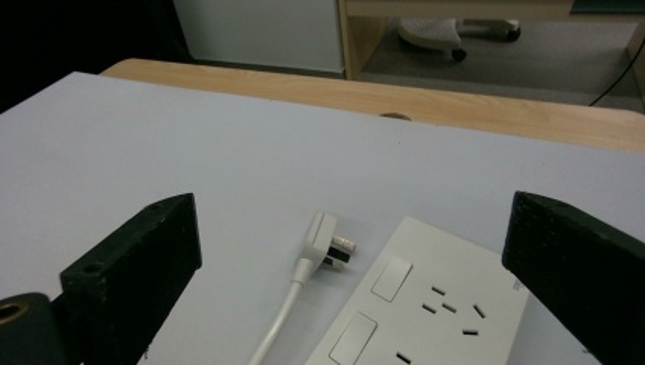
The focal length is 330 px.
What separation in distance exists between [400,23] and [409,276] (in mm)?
1859

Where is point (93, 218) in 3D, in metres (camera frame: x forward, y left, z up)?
(0.308, 0.214, -0.034)

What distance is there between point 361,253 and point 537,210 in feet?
0.563

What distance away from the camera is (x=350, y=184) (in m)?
0.295

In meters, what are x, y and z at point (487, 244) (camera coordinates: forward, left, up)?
(0.237, -0.119, -0.045)

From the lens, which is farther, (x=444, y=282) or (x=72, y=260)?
(x=72, y=260)

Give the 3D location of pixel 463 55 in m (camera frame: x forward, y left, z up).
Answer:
(1.640, -0.704, 0.631)

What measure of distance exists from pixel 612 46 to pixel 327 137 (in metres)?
1.941

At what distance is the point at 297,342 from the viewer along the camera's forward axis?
20.6cm

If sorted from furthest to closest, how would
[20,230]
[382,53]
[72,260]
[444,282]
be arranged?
[382,53] → [20,230] → [72,260] → [444,282]

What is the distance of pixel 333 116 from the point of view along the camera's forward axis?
370 mm

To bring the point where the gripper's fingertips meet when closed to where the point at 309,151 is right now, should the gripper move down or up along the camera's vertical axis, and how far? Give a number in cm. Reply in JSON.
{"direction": "up", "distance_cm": 3.8}

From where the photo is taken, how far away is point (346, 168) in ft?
1.020

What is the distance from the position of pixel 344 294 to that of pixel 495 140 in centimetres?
20.5

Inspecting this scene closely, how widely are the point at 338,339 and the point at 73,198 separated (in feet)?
1.012

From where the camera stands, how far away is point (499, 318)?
17.8 centimetres

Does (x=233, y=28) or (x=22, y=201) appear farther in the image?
(x=233, y=28)

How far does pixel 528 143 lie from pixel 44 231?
1.487ft

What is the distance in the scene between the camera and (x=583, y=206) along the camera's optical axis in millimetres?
249

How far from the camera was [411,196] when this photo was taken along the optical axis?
0.276 m

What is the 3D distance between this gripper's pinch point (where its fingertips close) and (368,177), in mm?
190

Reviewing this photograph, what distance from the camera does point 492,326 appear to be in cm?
17.6

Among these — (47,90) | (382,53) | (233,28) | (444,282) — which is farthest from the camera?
(382,53)

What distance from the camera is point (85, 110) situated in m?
0.459

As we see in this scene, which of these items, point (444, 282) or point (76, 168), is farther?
point (76, 168)

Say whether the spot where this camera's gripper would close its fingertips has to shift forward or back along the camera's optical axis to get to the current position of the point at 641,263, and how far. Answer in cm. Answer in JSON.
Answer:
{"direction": "back", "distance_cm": 5.2}

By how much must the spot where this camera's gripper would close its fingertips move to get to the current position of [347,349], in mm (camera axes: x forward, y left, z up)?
(64, -5, -83)
